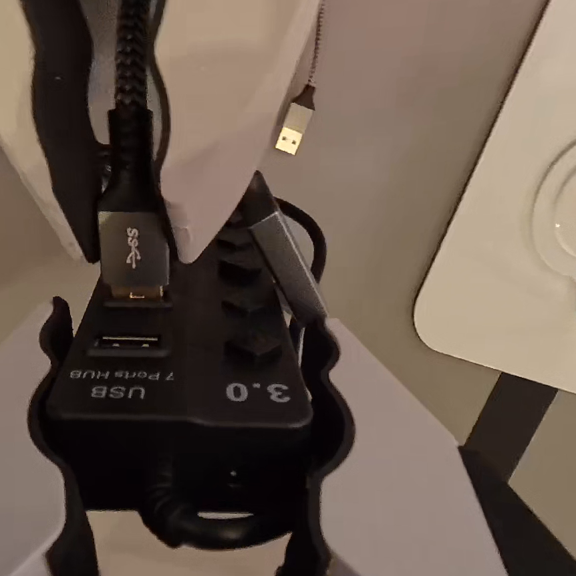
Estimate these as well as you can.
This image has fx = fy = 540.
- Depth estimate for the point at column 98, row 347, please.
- 9.9 centimeters
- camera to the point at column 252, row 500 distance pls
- 9.0 centimeters
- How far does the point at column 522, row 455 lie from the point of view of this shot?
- 41.7 centimeters
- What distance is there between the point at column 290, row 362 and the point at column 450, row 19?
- 29.8 centimeters
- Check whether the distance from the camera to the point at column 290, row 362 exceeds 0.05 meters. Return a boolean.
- true
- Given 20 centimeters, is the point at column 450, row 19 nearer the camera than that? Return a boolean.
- false
